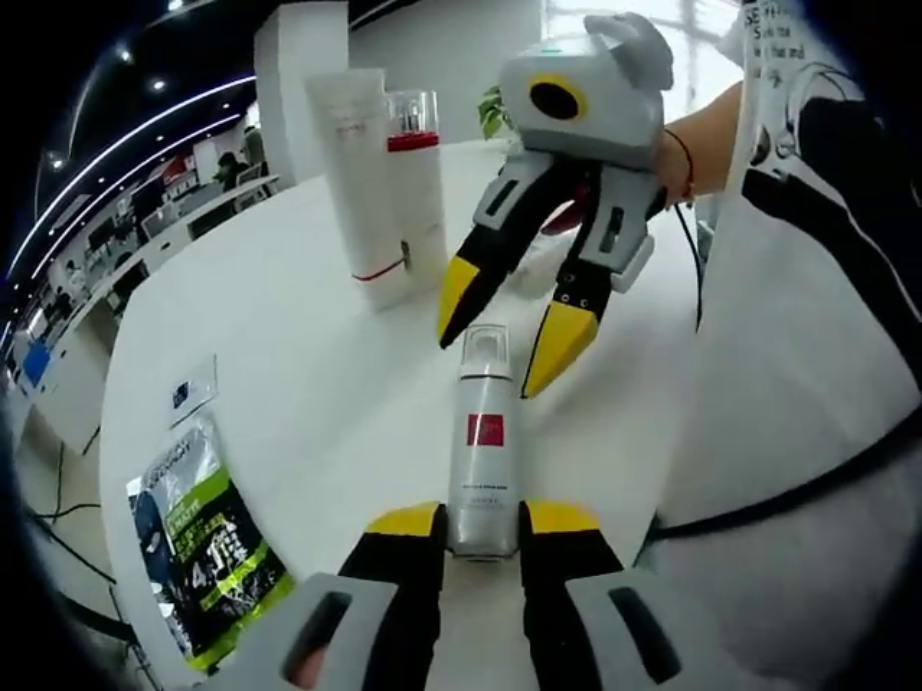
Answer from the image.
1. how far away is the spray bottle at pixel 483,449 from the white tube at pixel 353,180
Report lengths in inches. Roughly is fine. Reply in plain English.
The distance separating the white tube at pixel 353,180 and the spray bottle at pixel 483,449 is roughly 7 in.
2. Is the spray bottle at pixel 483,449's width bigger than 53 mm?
no
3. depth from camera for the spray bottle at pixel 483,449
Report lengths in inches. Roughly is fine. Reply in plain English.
Seen from the camera, the spray bottle at pixel 483,449 lies at a depth of 4 in.
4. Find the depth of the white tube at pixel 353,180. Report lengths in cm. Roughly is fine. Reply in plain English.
From where the picture was taken, the white tube at pixel 353,180 is about 15 cm away.
